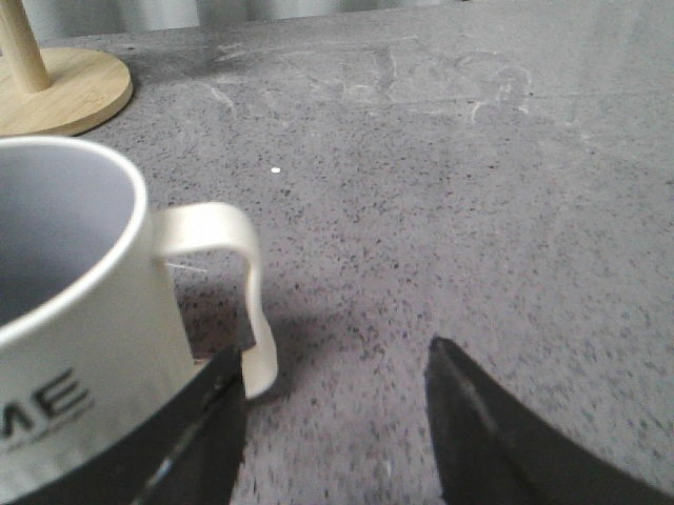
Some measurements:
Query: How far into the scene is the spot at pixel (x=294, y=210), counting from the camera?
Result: roughly 0.275 meters
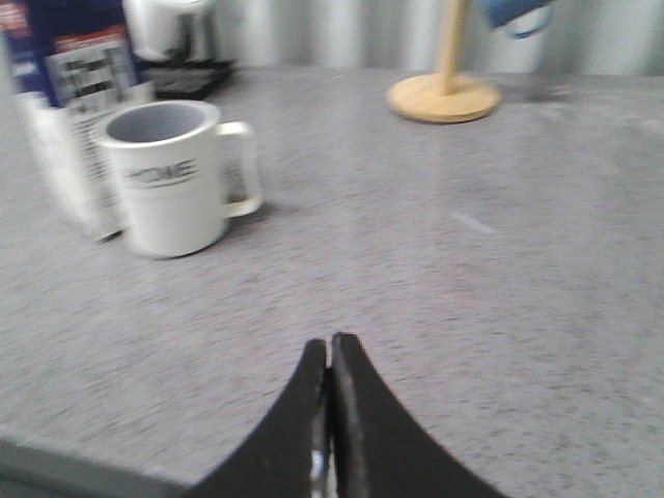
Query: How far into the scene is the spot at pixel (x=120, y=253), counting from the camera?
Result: roughly 0.403 meters
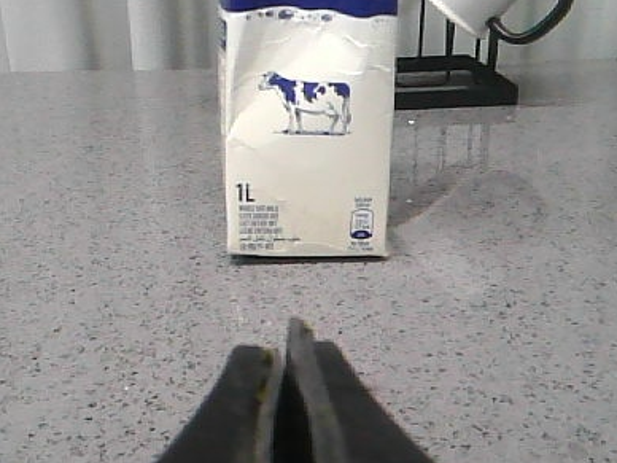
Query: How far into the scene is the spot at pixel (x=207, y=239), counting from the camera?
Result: roughly 0.383 meters
